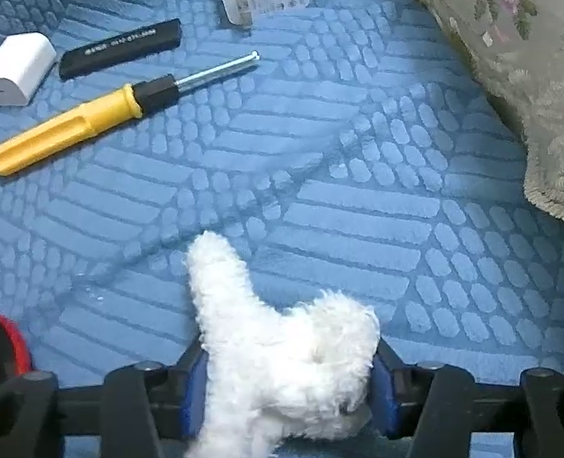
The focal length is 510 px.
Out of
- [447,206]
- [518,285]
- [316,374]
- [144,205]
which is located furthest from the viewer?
[144,205]

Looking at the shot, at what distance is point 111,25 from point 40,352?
0.731 ft

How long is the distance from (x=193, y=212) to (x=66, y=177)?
0.272 feet

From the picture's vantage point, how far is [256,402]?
12.4 cm

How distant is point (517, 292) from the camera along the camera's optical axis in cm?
18.1

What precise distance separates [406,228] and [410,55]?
105 millimetres

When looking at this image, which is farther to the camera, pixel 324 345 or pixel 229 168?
pixel 229 168

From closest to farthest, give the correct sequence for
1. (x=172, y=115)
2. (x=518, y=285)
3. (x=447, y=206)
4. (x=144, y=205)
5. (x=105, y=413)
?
(x=105, y=413) < (x=518, y=285) < (x=447, y=206) < (x=144, y=205) < (x=172, y=115)

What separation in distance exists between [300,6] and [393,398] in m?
0.25

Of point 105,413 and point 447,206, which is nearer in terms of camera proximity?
point 105,413

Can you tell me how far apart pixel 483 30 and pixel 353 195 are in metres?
0.10

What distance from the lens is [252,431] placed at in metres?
0.12

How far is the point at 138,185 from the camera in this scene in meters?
0.24

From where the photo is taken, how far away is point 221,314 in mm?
138

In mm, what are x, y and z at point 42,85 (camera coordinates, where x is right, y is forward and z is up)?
(-158, 299, 95)

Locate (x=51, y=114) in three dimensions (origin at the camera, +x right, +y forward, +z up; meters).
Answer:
(-0.140, 0.282, 0.070)

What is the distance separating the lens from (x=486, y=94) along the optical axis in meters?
0.23

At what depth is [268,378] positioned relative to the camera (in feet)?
0.41

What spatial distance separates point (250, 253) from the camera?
0.21m

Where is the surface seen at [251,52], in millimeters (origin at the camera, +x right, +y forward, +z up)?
(-17, 268, 97)

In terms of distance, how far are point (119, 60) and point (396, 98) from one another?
170 mm

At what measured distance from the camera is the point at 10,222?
0.25m

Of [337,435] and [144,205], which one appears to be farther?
[144,205]
